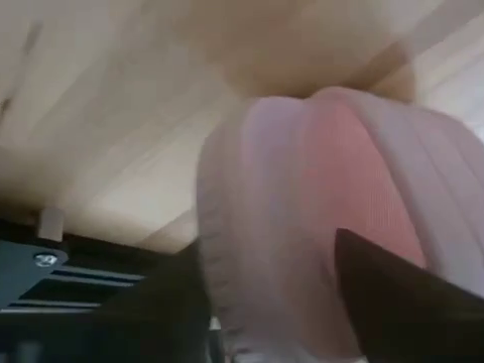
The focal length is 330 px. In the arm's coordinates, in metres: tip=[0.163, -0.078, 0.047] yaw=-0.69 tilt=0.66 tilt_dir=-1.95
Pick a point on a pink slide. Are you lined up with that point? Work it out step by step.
Pink slide: pixel (344, 159)
Where the gripper would land if lowered straight down: (246, 123)
Error right in the image ≈ 0.025 m
Error up in the image ≈ 0.015 m, ignoring height (the point only appears below the landing spot because of the viewpoint)
Image right, in the arm's axes = (cos(yaw), sin(yaw)) = (cos(-0.69), sin(-0.69)) = (0.771, -0.637)
Image up, in the arm's axes = (-sin(yaw), cos(yaw)) = (0.637, 0.771)
Move = error right * image right + error up * image up = 0.025 * (0.771, -0.637) + 0.015 * (0.637, 0.771) = (0.029, -0.004) m
New position = tip + move = (0.163, -0.078) + (0.029, -0.004) = (0.192, -0.082) m
Distance to move = sqrt(0.029^2 + (-0.004)^2) = 0.029 m
Lined up (within 0.02 m)? 0.029 >= 0.02, so no
